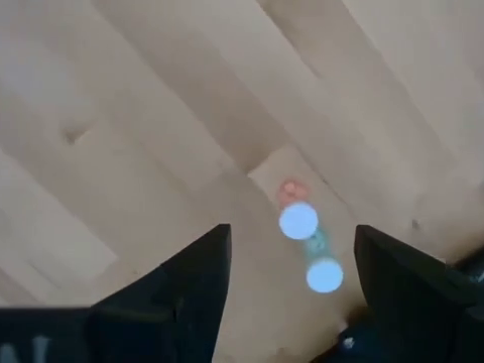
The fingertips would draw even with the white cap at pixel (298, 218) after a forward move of 11 centimeters.
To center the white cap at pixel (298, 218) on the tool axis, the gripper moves 1 centimeter right and 5 centimeters down.
